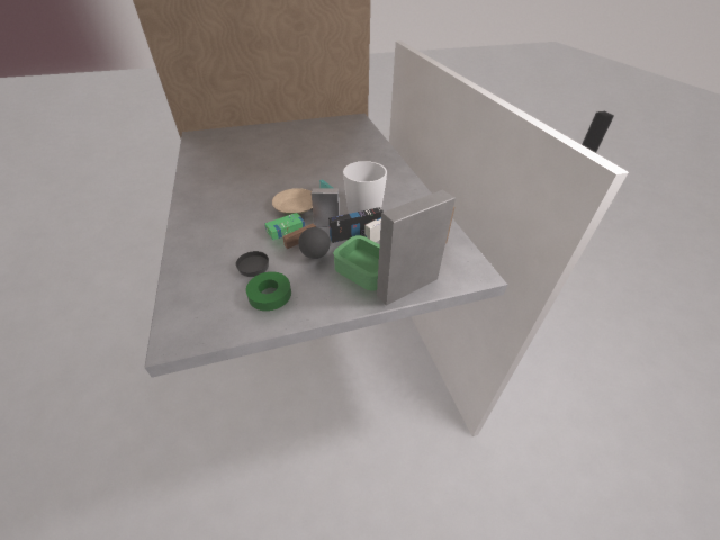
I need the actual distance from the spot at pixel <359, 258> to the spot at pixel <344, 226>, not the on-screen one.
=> Approx. 71 mm
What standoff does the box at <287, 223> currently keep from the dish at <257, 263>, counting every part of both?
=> Approx. 48 mm
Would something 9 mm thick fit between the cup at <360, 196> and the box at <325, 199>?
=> Yes
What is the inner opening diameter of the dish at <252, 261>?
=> Approx. 55 mm
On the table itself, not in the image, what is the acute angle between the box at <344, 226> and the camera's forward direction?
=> Approx. 69°
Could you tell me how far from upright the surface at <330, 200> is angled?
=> Approx. 0°
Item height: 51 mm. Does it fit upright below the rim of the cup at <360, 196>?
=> Yes
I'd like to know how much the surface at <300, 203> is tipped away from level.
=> Approx. 2°
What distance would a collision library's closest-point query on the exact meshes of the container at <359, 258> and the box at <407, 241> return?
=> Approx. 10 mm
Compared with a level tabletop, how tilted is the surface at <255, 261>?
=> Approx. 1°
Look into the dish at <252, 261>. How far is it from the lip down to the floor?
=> Approx. 9 mm
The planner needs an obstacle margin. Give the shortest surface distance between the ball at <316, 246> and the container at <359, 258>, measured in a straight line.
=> Approx. 17 mm
